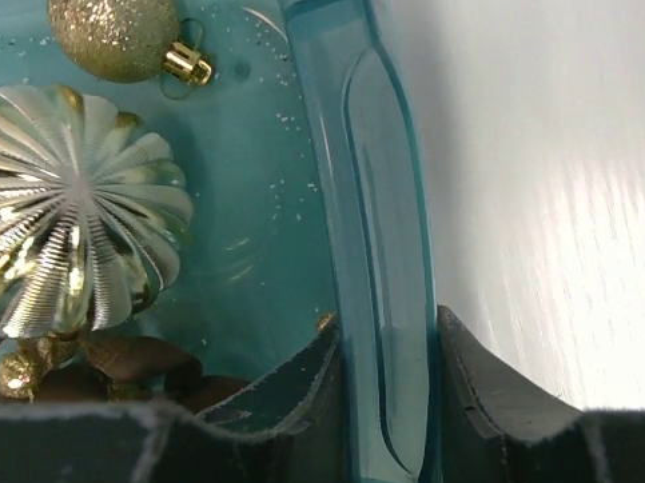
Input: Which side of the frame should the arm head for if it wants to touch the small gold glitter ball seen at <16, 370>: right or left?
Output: Left
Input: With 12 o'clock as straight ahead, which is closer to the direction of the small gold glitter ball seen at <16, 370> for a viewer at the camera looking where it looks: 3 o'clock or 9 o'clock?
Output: 9 o'clock
